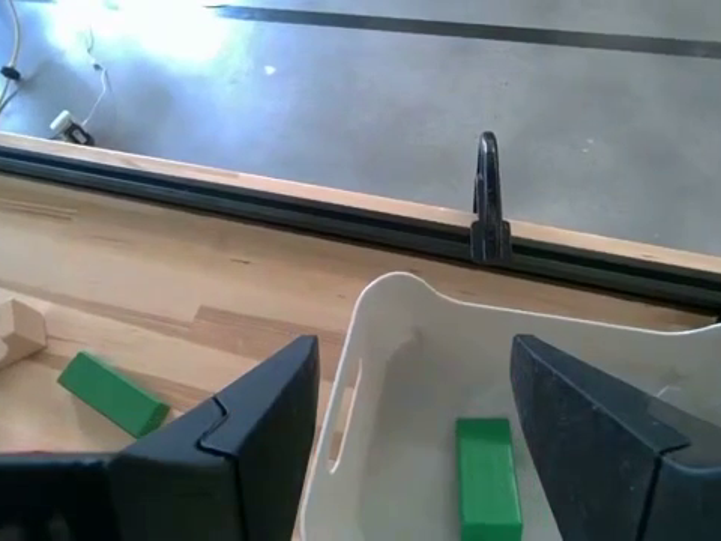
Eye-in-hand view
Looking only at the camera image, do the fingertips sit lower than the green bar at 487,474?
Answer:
No.
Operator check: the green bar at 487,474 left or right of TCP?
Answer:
Right.
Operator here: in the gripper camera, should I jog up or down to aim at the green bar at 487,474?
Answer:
Down.
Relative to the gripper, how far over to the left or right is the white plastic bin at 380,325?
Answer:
Left by 0.7 cm.
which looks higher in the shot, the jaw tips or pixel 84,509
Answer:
The jaw tips.
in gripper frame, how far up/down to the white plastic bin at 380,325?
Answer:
Down by 6.9 cm.
